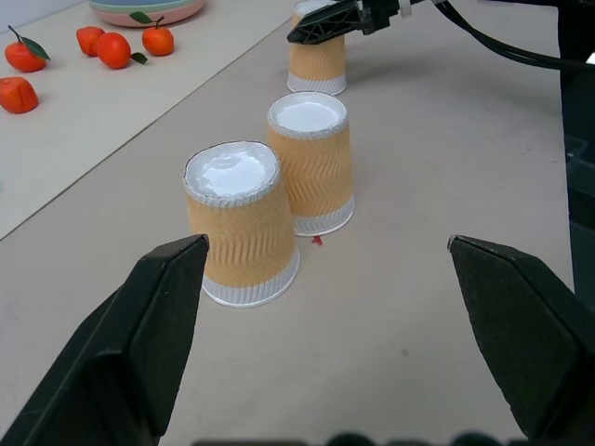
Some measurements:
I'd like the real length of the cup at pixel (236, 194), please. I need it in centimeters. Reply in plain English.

Best guess, 10.4 cm.

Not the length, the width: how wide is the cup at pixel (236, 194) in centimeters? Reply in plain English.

It's about 5.6 cm across.

